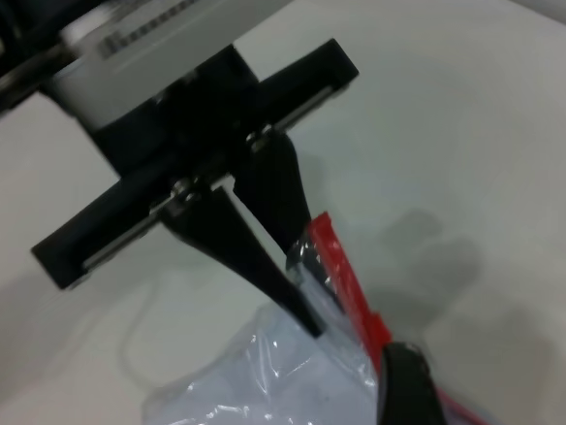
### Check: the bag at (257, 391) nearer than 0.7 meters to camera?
yes

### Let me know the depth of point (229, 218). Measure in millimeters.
198 millimeters

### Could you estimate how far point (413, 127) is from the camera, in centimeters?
40.9 centimeters

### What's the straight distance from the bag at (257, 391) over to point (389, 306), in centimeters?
8.9 centimeters

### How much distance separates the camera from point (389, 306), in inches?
13.0 inches

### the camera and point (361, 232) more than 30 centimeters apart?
yes

